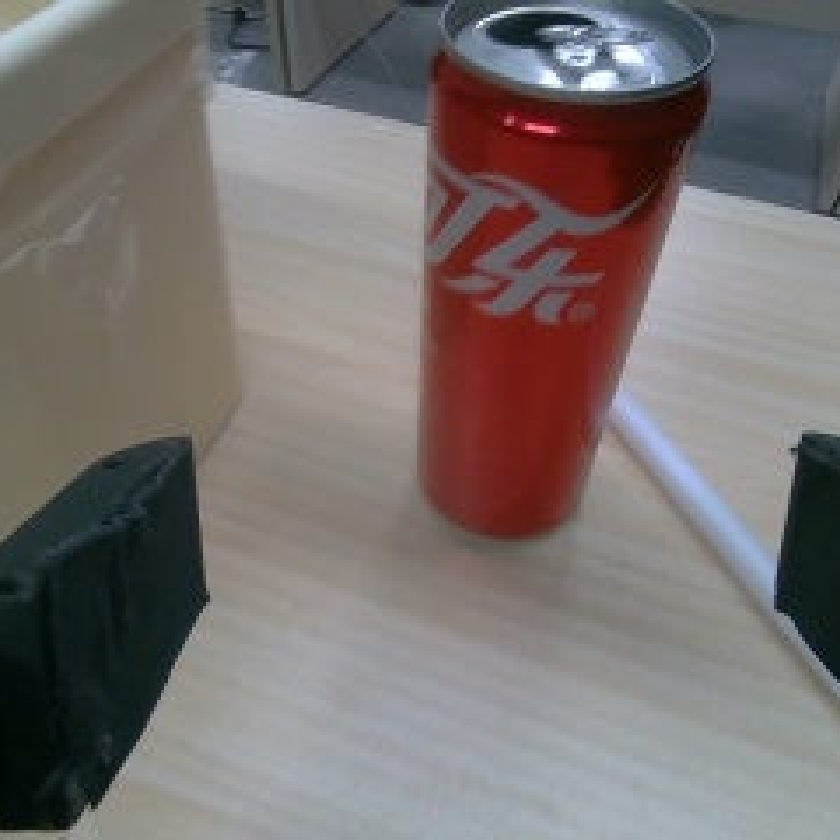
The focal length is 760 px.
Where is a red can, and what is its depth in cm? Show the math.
Pixel: (547, 264)
Edge pixels: (426, 264), (654, 271)
Span in the image = √((654 − 426)² + (271 − 264)²) = 228 px
True span ≈ 5.3 cm
Distance = focal length × true span / span in the image = 760 × 5.3 / 228 = 17.7 cm
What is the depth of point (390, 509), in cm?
25.0
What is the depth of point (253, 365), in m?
0.290
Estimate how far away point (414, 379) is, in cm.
28.7
